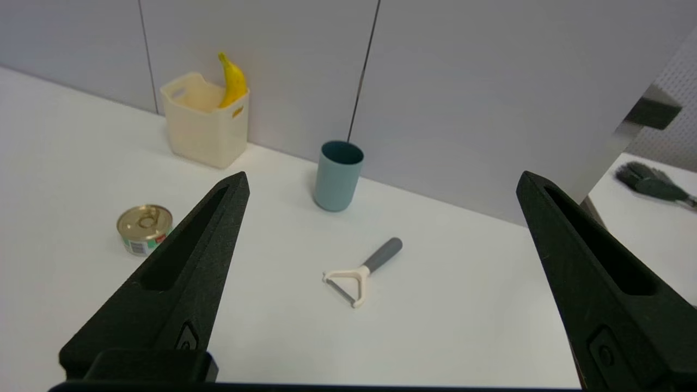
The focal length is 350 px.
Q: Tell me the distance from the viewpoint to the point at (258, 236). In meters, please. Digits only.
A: 0.536
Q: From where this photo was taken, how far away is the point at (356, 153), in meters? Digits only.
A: 0.582
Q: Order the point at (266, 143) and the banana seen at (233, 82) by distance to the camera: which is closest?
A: banana seen at (233, 82)
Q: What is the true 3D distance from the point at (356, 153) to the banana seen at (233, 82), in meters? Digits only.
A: 0.246
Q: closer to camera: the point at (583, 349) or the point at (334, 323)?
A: point at (583, 349)
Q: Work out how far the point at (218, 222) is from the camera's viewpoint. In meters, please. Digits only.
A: 0.093
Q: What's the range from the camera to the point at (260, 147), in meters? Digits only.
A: 0.705
